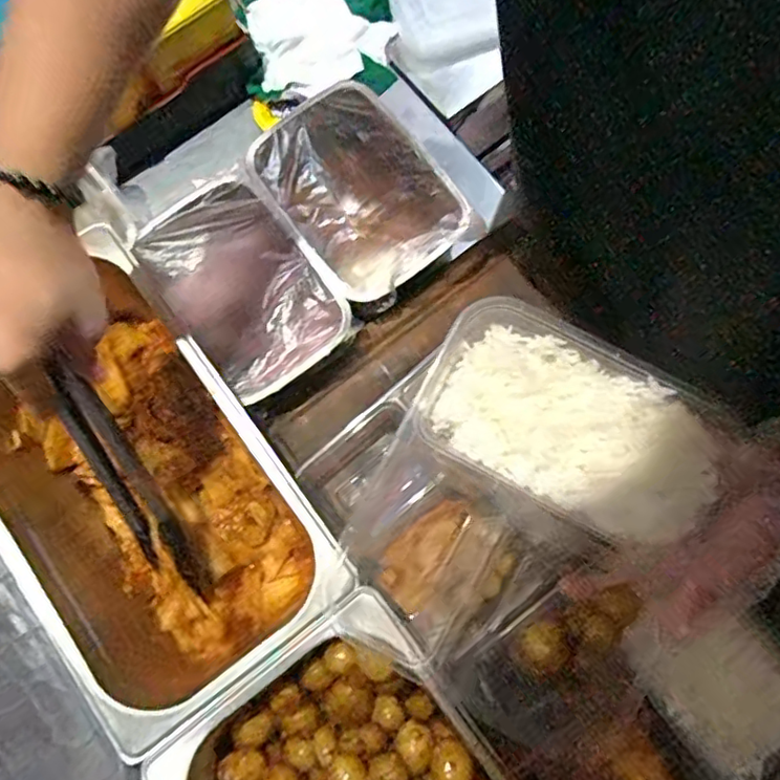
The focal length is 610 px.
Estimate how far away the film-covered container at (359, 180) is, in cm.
53.6
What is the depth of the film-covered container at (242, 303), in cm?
52.0
